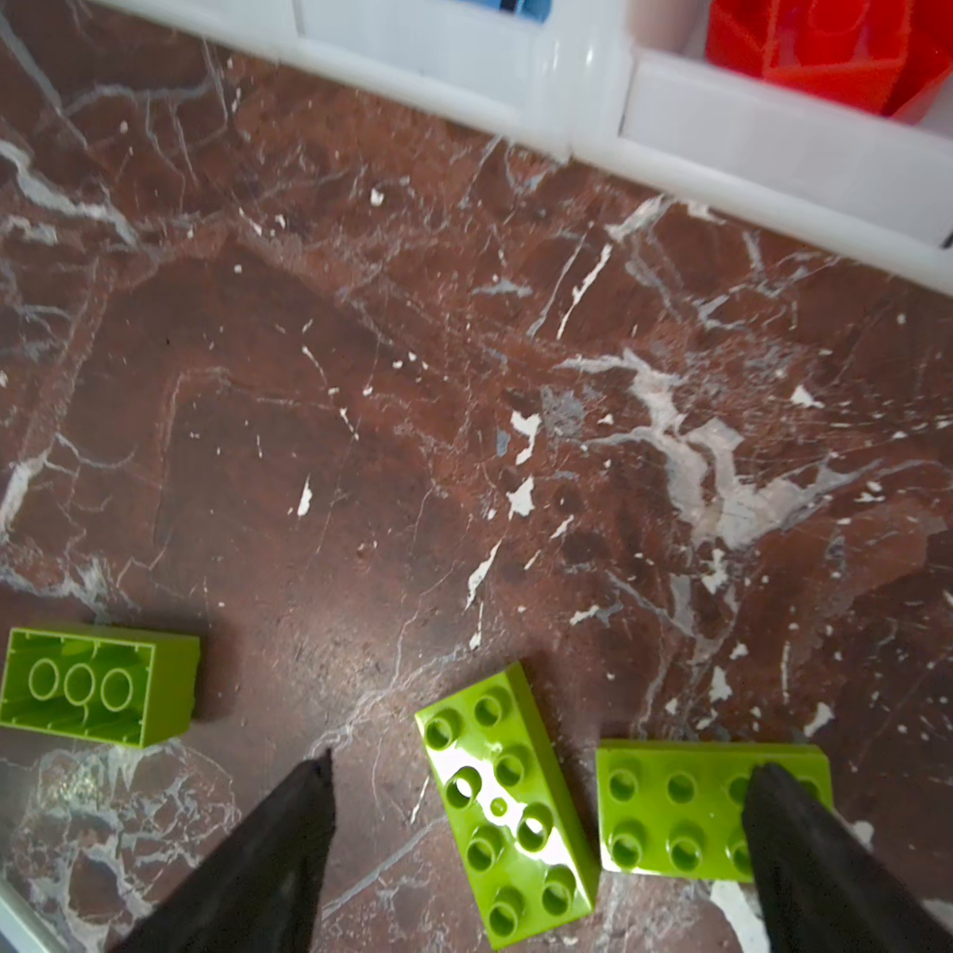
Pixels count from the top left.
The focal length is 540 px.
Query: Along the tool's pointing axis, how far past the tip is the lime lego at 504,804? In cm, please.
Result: Around 3.7 centimeters forward.
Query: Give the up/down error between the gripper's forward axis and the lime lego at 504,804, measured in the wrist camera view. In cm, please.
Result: 6.0 centimeters down in the wrist view.
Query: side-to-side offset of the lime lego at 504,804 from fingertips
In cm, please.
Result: About 0.6 centimeters to the left.
